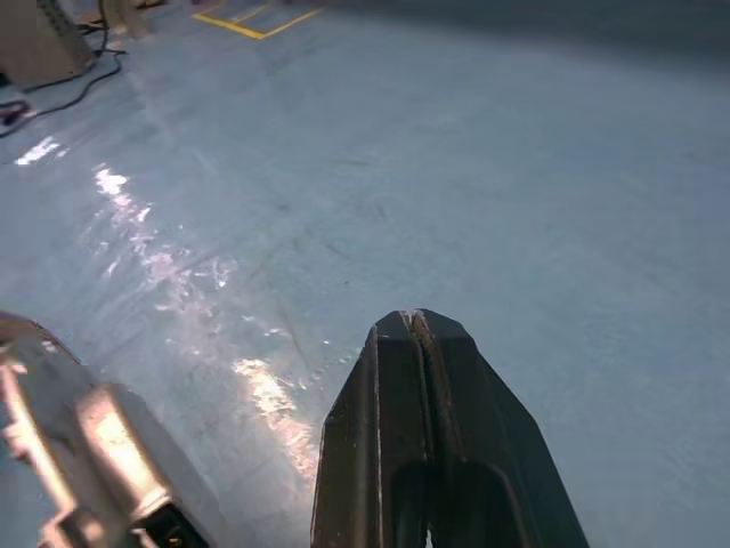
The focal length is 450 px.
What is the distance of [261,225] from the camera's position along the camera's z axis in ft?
1.07

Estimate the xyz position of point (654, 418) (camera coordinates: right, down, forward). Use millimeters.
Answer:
(111, 55, 169)

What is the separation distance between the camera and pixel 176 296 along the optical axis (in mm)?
293

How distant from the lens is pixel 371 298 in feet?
0.81

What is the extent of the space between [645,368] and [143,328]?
10.61 inches

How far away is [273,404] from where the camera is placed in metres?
0.21

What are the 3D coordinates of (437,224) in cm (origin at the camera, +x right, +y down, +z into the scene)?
(4.7, -3.0, 27.8)

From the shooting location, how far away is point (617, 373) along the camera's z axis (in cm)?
18.4

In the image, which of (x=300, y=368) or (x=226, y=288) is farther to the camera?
(x=226, y=288)

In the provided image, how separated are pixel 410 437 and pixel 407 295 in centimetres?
18.0

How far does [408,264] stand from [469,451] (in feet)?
0.66

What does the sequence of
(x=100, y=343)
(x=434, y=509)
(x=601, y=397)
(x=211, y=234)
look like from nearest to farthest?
(x=434, y=509) < (x=601, y=397) < (x=100, y=343) < (x=211, y=234)

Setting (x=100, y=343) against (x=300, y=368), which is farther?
(x=100, y=343)

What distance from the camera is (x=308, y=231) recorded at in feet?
1.00

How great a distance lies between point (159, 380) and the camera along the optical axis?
244mm

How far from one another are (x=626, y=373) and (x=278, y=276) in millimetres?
190

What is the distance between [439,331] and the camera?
8.1 centimetres

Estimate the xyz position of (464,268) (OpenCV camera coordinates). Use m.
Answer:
(0.056, -0.003, 0.245)

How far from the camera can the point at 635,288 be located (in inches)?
8.25

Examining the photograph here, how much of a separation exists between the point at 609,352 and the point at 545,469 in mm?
153

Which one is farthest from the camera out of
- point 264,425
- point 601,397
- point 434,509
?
point 264,425

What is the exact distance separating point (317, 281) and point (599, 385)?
0.508 ft

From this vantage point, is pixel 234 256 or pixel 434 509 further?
pixel 234 256
